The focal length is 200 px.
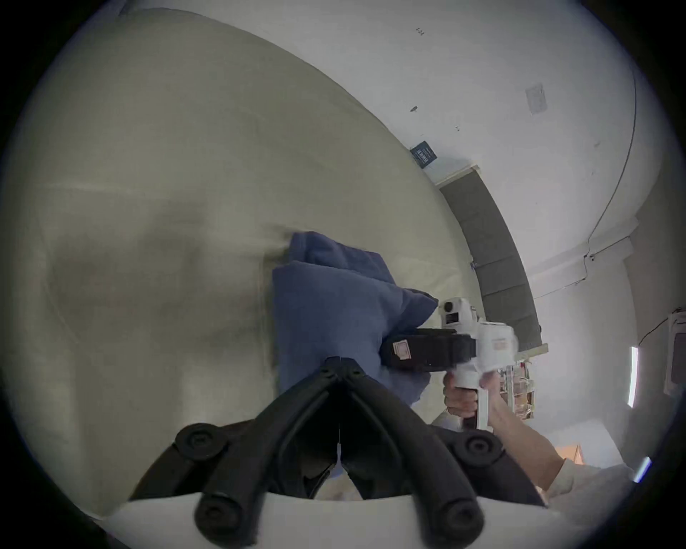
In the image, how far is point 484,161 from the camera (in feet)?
3.441

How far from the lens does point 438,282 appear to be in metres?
0.484

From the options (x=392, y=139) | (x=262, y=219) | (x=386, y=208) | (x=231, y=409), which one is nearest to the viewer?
(x=231, y=409)

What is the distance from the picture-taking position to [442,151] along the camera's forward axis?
102.7 centimetres

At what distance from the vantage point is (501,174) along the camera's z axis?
1143 millimetres

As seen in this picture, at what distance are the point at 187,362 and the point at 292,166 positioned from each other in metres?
0.234

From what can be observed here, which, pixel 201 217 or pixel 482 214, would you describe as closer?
pixel 201 217

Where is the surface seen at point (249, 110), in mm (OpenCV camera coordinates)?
(-129, -227, 198)

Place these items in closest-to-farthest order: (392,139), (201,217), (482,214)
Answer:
1. (201,217)
2. (392,139)
3. (482,214)

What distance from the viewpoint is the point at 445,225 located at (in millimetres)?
806

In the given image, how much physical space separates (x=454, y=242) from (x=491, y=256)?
307 millimetres

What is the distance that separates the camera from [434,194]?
916 millimetres

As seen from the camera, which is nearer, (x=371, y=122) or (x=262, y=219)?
(x=262, y=219)

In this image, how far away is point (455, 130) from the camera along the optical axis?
0.863 metres

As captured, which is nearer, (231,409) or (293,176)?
(231,409)

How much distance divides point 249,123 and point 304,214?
0.150 meters

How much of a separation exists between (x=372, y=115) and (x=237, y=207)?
926 mm

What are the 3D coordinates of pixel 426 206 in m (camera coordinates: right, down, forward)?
(0.303, -0.252, 0.673)

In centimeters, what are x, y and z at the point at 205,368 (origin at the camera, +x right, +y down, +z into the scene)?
(-8.9, 6.0, 10.2)

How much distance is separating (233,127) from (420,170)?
101.8 centimetres

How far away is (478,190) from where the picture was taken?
1015 millimetres

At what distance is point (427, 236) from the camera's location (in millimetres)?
531

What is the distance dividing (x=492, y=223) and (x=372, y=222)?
1.025 m
